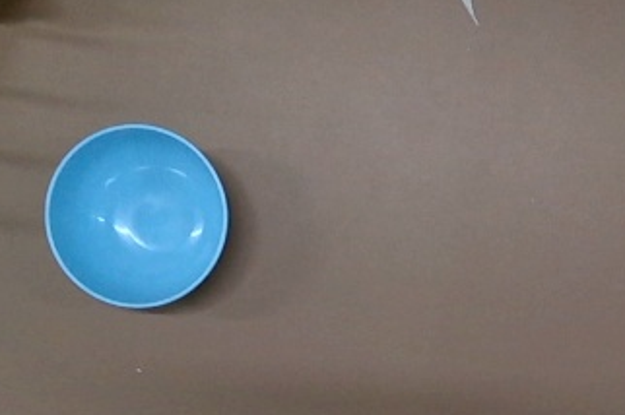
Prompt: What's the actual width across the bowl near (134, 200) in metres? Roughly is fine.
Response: 0.13 metres.

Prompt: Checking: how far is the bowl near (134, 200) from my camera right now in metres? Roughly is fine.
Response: 0.58 metres.

